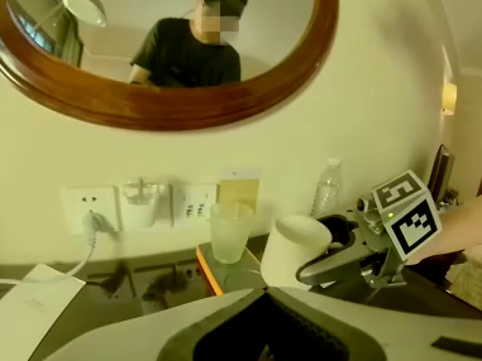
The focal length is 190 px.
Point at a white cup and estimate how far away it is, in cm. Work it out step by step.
Location: (313, 237)
Opposite edges: (268, 244), (313, 259)
Apparent size = sqrt((313 - 268)^2 + (259 - 244)^2) = 47 px
Real size ≈ 6.1 cm
Distance = focal length * real size / apparent size = 190 * 6.1 / 47 = 24.7 cm
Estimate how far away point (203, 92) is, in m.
0.30
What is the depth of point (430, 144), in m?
1.41
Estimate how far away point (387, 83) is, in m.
0.67
